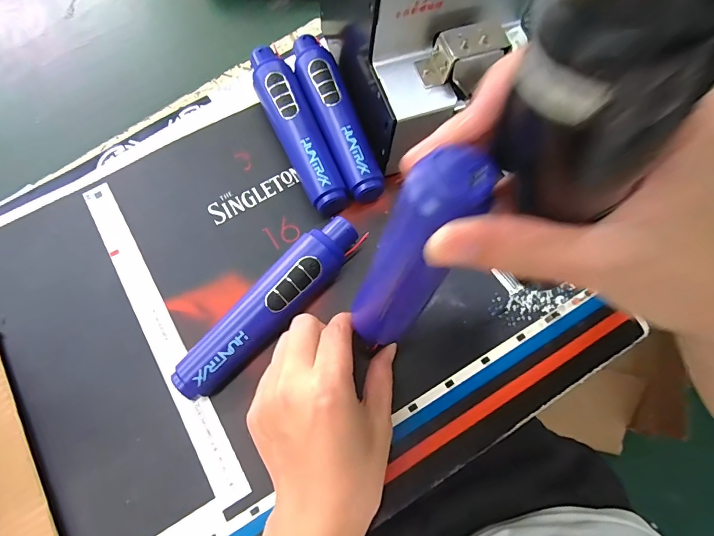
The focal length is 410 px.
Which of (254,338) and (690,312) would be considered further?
(254,338)

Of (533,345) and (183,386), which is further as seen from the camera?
(533,345)

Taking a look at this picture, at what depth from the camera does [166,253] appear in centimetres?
33.9

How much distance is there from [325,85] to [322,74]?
1.2cm

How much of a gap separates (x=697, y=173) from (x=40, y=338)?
0.40 metres

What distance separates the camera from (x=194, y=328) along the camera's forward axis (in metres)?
0.32

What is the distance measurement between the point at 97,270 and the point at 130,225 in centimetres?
4.7

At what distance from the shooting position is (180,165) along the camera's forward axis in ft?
1.21

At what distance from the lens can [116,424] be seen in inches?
11.35

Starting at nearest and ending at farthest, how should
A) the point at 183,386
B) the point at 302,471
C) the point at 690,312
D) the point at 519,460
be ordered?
1. the point at 690,312
2. the point at 302,471
3. the point at 183,386
4. the point at 519,460

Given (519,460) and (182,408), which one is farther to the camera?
(519,460)

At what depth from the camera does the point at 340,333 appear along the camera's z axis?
0.26m

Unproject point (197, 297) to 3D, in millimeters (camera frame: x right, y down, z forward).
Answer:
(-135, 25, 328)

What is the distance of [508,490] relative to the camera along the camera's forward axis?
0.42 meters

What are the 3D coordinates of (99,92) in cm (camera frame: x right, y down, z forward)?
(-30.5, -20.6, 45.1)

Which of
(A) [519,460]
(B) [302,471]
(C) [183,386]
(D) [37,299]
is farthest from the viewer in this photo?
(A) [519,460]

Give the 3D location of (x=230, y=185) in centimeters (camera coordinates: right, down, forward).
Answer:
(-11.7, -7.5, 36.3)

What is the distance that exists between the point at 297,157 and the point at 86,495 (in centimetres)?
30.3

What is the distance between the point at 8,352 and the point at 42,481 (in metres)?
0.10

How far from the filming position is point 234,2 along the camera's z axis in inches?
18.38

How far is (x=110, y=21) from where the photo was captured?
450mm

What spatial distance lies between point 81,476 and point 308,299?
20.9 cm

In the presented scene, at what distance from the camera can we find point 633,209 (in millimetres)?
146
